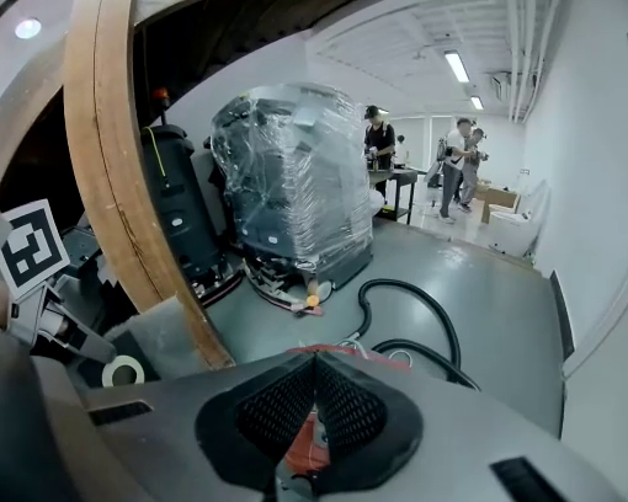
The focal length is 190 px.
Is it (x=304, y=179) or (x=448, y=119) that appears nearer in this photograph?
(x=304, y=179)

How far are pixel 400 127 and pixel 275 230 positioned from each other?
6.070 metres

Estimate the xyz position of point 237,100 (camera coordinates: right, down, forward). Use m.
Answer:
(-0.291, -0.578, 0.575)

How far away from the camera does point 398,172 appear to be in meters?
1.911

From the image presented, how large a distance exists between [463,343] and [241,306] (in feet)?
3.802

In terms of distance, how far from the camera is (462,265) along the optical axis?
1.181 meters

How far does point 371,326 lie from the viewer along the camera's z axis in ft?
2.703

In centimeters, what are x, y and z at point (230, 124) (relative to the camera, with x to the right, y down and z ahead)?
(-34.5, -53.0, 66.2)

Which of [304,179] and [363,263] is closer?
[304,179]

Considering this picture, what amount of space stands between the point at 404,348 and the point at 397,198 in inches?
67.98

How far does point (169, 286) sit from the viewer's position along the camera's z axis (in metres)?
0.403

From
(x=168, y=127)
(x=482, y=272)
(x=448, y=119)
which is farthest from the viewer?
(x=448, y=119)

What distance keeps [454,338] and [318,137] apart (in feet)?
3.399

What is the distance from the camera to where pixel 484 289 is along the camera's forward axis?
92.3 cm

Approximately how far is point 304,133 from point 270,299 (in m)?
0.821

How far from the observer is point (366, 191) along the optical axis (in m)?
1.037

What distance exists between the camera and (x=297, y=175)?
69.2cm

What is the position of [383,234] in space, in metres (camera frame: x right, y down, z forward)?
(0.676, -0.165, 1.746)

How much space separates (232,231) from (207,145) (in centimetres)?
82.6

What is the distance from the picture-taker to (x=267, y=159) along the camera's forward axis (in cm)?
67.3

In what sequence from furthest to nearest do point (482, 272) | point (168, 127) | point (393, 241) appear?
point (393, 241) → point (482, 272) → point (168, 127)

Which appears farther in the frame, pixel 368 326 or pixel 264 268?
pixel 264 268

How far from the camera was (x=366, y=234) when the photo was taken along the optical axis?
3.733ft
